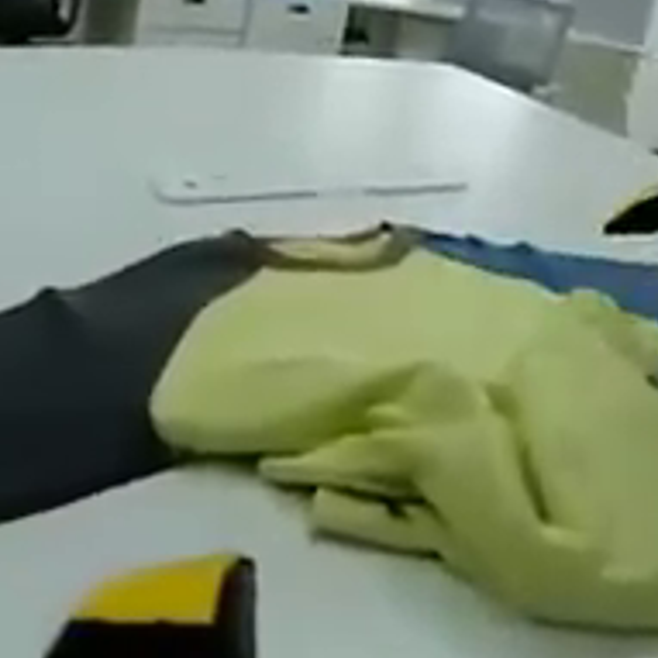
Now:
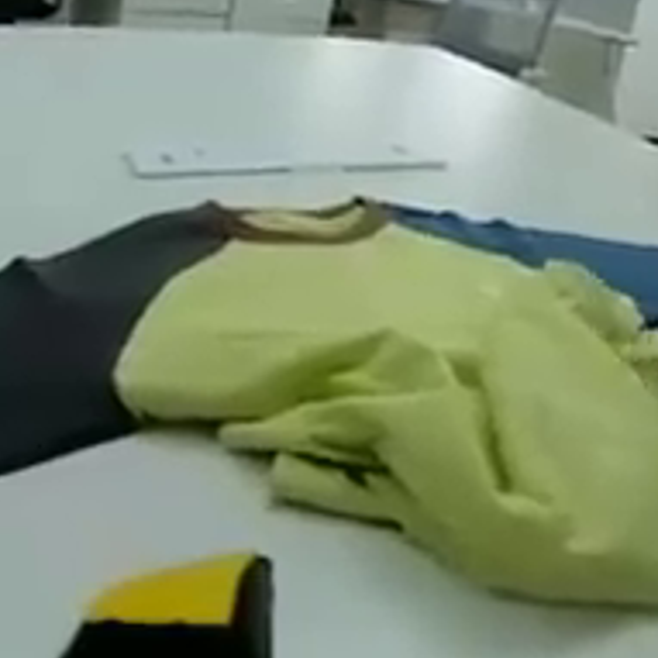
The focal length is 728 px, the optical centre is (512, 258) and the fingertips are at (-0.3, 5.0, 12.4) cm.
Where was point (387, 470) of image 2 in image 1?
[426, 502]
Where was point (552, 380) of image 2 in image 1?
[583, 408]
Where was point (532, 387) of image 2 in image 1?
[563, 416]
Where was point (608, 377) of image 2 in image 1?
[636, 404]
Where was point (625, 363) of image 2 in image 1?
[652, 390]
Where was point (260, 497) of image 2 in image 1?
[302, 530]
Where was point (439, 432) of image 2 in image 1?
[475, 463]
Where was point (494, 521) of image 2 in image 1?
[531, 551]
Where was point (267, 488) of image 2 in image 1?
[309, 522]
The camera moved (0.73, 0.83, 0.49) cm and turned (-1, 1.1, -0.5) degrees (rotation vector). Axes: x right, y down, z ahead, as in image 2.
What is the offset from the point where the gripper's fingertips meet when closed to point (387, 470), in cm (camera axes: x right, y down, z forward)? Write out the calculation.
In image 1: (426, 502)
Lens distortion: small
With the camera's turn undone = (426, 502) rotated by (1, -1.1, 0.5) degrees = (410, 488)
Shift in x = 410 - 387 = 23 px
Pixels from centre = 410 - 512 = -102 px
Depth = (focal length · move right - pixels from centre · move ahead) / shift = (728 · 0.73 - (-102) · 0.49) / 23 = (531.44 - (-49.98)) / 23 = 581.42 / 23 = 25.3 cm
Right of the camera ≈ -4.5 cm
Down from the camera ≈ 7.7 cm
Offset = (right, down, depth) - fingertips = (-4.5, 7.7, 25.3) - (-0.3, 5.0, 12.4) = (-4.2, 2.7, 12.9) cm
Is that point where the fingertips would close? no
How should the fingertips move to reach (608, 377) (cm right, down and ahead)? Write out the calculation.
In image 1: (636, 404)
Lens distortion: too large to triangulate
Depth by eye ≈ 33.7 cm
Right of the camera = (x - centre x) · depth / focal length = (608 - 512) · 33.7 / 728 = 4.4 cm
Down from the camera = (y - centre y) · depth / focal length = (377 - 258) · 33.7 / 728 = 5.5 cm
Offset = (right, down, depth) - fingertips = (4.4, 5.5, 33.7) - (-0.3, 5.0, 12.4) = (4.7, 0.5, 21.3) cm
Is that point where the fingertips would close? no
